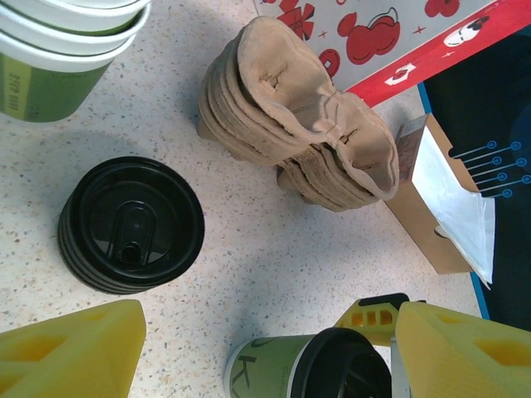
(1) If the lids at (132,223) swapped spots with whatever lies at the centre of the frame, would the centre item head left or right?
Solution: Left
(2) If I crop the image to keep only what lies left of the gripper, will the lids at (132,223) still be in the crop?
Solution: Yes
